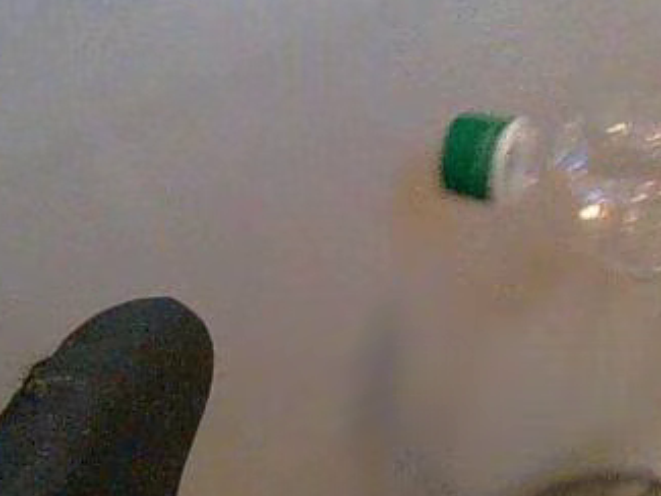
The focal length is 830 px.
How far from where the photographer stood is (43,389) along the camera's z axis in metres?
0.076

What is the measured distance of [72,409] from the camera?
7.3cm

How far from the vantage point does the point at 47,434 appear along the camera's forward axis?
0.230 ft

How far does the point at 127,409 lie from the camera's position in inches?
3.04

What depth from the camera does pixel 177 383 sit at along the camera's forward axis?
0.091 m
